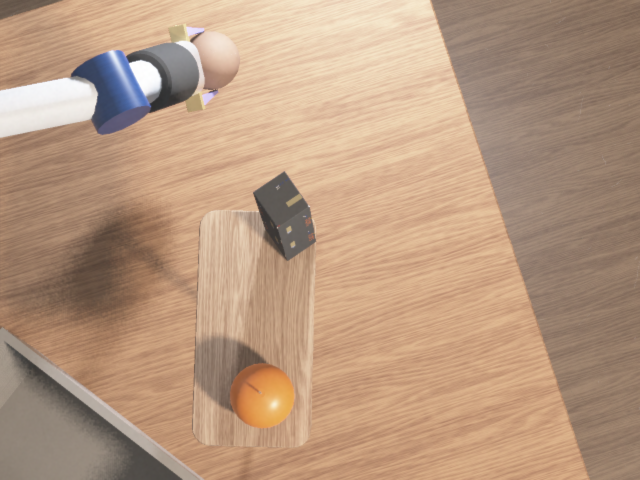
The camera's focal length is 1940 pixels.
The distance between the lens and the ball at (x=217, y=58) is 2.18 m.
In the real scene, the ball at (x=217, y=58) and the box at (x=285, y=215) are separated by 0.36 m, point to point.
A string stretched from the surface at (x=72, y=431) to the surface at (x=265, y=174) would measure 0.39 m.
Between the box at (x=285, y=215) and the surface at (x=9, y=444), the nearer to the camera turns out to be the box at (x=285, y=215).
